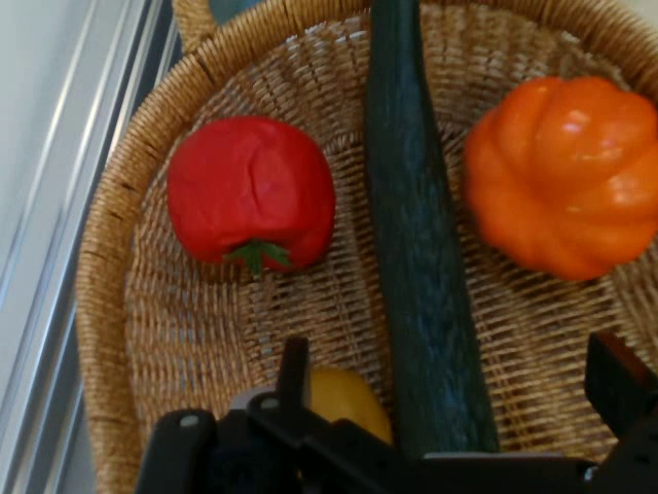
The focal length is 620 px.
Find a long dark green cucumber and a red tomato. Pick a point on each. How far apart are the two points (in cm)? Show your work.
Long dark green cucumber: at (417, 238), depth ≈ 24.9 cm
Red tomato: at (253, 189), depth ≈ 26.5 cm
Gap across the image ≈ 7.1 cm
Depth gap = 26.5 - 24.9 = 1.6 cm
Total distance = √(gap across the image² + depth gap²) = √(7.1² + 1.6²) = 7.3 cm
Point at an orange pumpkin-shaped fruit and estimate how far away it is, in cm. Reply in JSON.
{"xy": [567, 170], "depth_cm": 22.5}
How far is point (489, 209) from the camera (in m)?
0.255
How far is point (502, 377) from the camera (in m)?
0.279
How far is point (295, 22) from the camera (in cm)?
29.9
